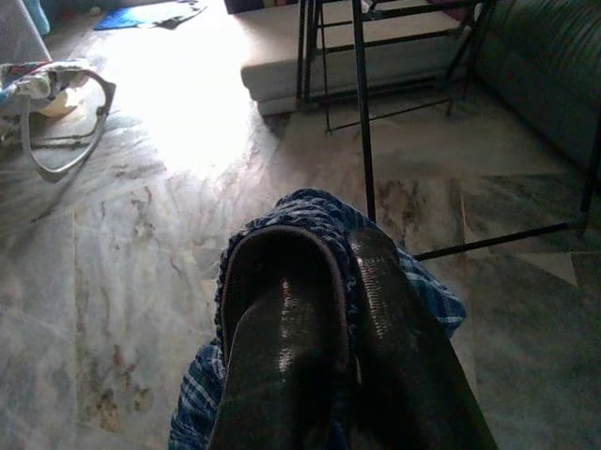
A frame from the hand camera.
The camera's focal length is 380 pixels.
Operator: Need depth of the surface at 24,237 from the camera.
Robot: Roughly 101.1 centimeters.
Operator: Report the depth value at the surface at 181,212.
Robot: Roughly 103.5 centimeters.
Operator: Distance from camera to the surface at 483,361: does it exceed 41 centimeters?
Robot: Yes.
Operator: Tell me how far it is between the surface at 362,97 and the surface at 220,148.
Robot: Roughly 67.1 centimeters.
